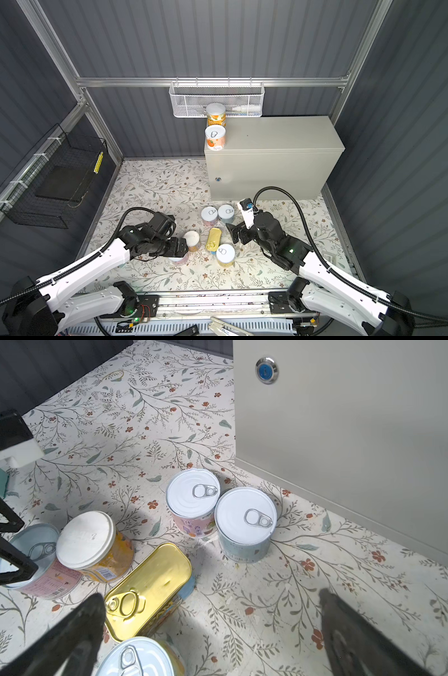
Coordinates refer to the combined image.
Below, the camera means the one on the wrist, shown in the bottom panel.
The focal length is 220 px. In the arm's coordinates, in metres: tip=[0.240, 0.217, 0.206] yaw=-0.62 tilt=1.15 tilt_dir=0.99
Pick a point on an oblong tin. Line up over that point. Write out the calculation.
Oblong tin: pixel (149, 587)
Going straight down, the gripper lands at: (226, 644)
Error right in the picture ≈ -0.082 m
Error up in the picture ≈ 0.046 m
Picture right, in the arm's axes = (cos(yaw), sin(yaw)) = (cos(-0.62), sin(-0.62)) = (0.814, -0.581)
Picture up, in the arm's axes = (-sin(yaw), cos(yaw)) = (0.581, 0.814)
Move = error right × picture right + error up × picture up = -0.082 × (0.814, -0.581) + 0.046 × (0.581, 0.814) = (-0.040, 0.085) m
New position = tip + move = (0.240, 0.217) + (-0.040, 0.085) = (0.200, 0.302) m
Length of the move = √((-0.040)² + 0.085²) = 0.094 m
Already lined up (within 0.02 m)? 0.094 ≥ 0.02, so no
